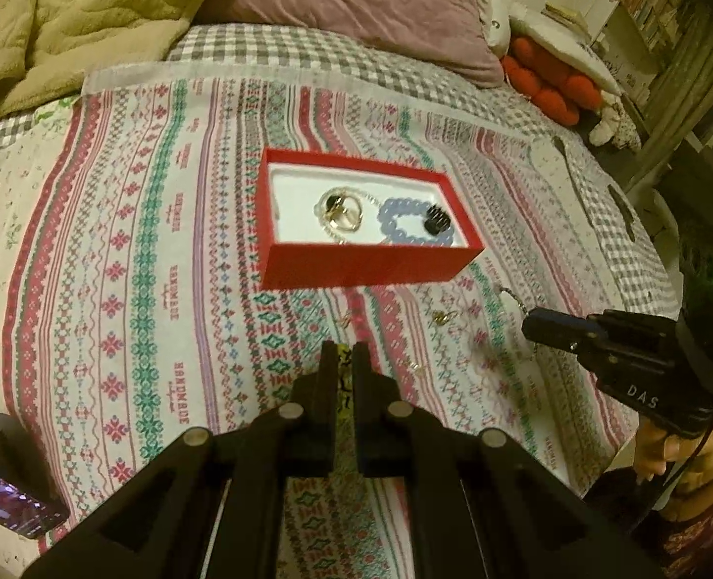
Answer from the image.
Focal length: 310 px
So how far away from us is the point at x=549, y=337 in this picture? Roughly is fine.
17 centimetres
Between the point at x=304, y=418 and the point at x=422, y=150, what's closest to the camera?
the point at x=304, y=418
Say the depth of the point at x=421, y=107. Roughly is fine.
40 centimetres
How far is the point at x=433, y=276 from where the picture was taken? Roughly is fine.
27 centimetres
Let me know the depth of the point at x=194, y=241. Roughly is fine.
20 centimetres
What's the camera's distance to the point at x=405, y=90? Roughly is fine.
41 centimetres
How much is the distance from the point at x=549, y=337 to the point at x=194, y=241? Roughly is fine.
26 centimetres
What's the 3D distance the point at x=433, y=276 to the point at x=304, y=418? Roughly is fine.
21 centimetres
